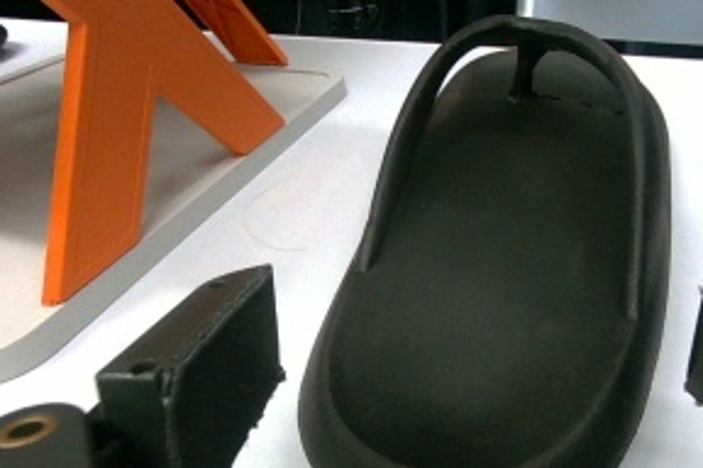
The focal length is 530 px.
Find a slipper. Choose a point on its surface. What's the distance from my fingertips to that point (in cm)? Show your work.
Where the fingertips would meet: at (473, 303), depth ~ 11.2 cm
Slipper: at (479, 369), depth ~ 14.0 cm
Forward = object depth - fingertip depth = 14.0 - 11.2 = 2.8 cm
Right of the fingertips ~ 0.4 cm
Down from the fingertips ~ 1.9 cm
Distance = sqrt(forward**2 + right**2 + down**2) = sqrt(2.8**2 + 0.4**2 + 1.9**2) = 3.4 cm
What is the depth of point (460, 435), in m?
0.12
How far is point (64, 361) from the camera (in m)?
0.17
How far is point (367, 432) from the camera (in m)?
0.12
